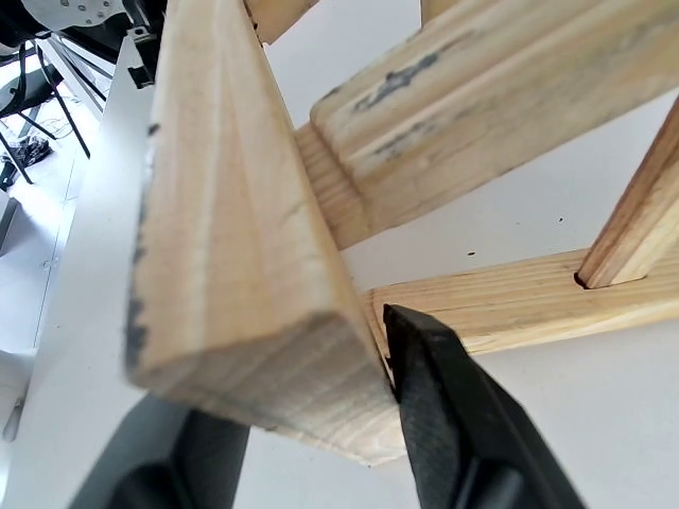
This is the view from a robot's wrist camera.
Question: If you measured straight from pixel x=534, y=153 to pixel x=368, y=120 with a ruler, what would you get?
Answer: 3.5 cm

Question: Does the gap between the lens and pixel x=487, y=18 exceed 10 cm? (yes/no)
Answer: no

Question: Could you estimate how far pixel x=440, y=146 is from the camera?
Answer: 6.1 cm

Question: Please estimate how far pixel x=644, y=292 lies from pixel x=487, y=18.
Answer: 12.5 cm

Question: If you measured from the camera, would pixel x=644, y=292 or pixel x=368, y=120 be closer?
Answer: pixel x=368, y=120

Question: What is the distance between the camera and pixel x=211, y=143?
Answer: 6.7 cm

